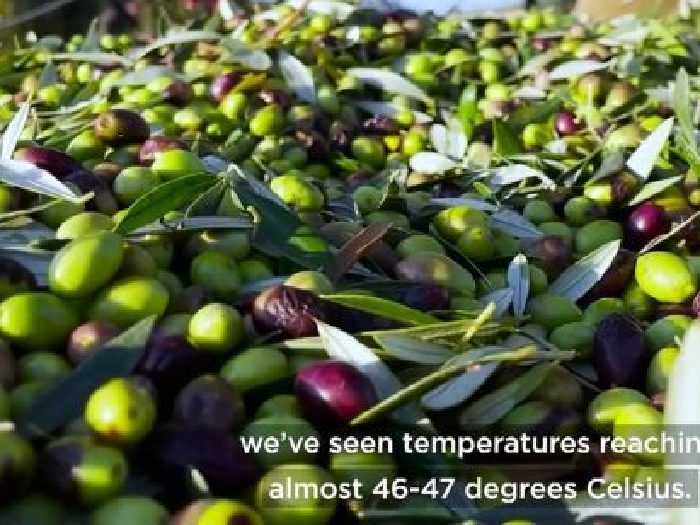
[INFO] the dark purple olive at [200, 457] major axis length: 24 mm.
